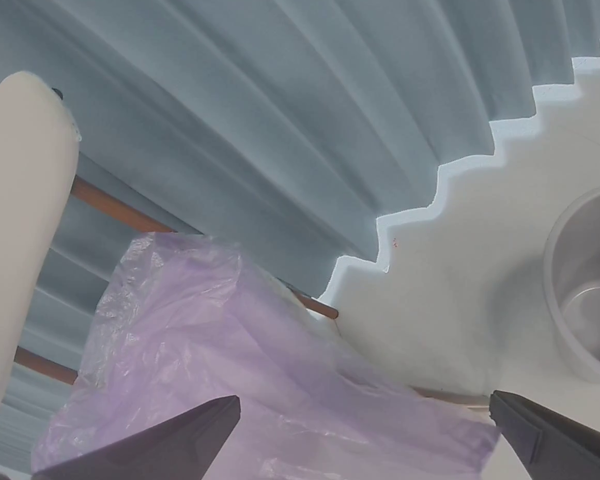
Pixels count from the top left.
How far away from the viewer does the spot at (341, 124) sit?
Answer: roughly 46.7 cm
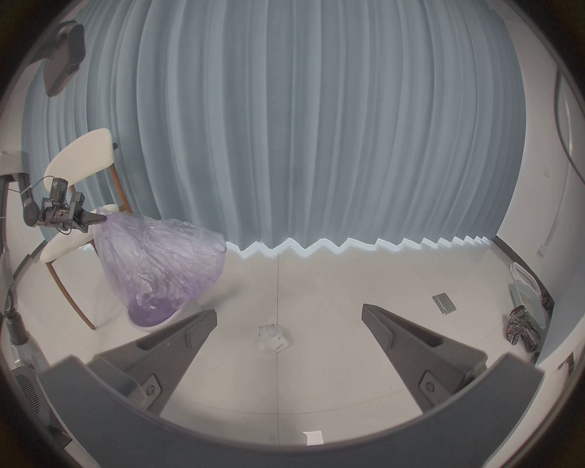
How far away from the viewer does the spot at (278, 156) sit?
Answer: roughly 62.2 cm
